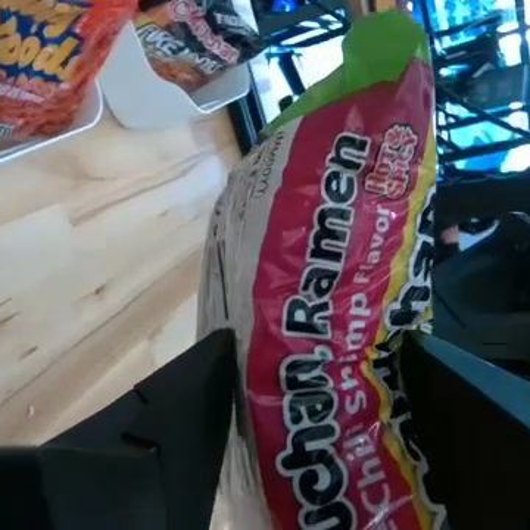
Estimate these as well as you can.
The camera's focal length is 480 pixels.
Question: From the wrist camera view, how far is the packet at column 321, row 230 from the fingertips?
(A) 3 cm
(B) 2 cm
(C) 5 cm
(D) 9 cm
Answer: (A)

